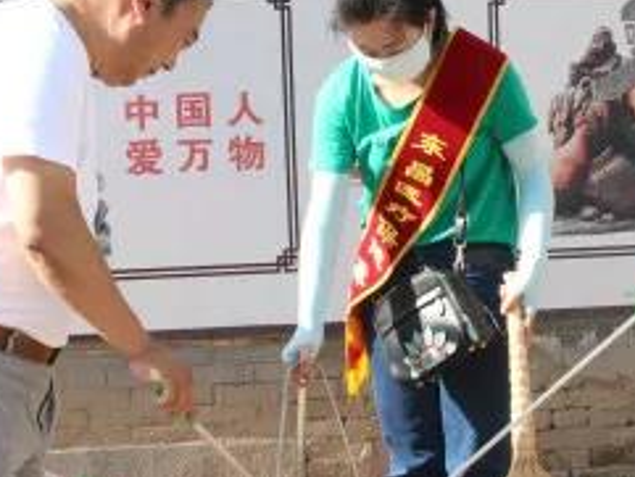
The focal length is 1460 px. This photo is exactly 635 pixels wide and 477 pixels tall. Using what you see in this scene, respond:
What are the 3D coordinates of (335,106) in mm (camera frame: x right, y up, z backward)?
(49, 342, -3806)

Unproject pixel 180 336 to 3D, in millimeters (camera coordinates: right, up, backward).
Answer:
(-483, -346, -5225)

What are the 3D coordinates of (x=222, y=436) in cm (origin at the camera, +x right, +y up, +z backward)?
(-34, -71, -531)

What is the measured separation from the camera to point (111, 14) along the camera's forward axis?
2811 mm

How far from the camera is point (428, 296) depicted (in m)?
3.69

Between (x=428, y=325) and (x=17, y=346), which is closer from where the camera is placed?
(x=17, y=346)

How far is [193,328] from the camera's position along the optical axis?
5.21 m

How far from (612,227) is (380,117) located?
185 centimetres

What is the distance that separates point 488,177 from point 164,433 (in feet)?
6.65

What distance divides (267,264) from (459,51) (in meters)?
1.69

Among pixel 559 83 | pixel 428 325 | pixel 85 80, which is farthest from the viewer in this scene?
pixel 559 83

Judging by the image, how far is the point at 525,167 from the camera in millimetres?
3789

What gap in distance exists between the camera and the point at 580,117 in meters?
5.32

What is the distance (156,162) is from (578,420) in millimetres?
1836

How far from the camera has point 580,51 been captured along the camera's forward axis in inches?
207

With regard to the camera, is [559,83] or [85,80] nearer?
[85,80]

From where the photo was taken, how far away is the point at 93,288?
2.64 metres

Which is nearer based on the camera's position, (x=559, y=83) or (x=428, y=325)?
(x=428, y=325)

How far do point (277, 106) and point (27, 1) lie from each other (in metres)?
2.45

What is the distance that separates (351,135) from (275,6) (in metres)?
1.46

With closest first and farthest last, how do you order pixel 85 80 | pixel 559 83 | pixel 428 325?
pixel 85 80
pixel 428 325
pixel 559 83

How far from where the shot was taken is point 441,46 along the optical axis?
371cm

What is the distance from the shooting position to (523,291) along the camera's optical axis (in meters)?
3.66
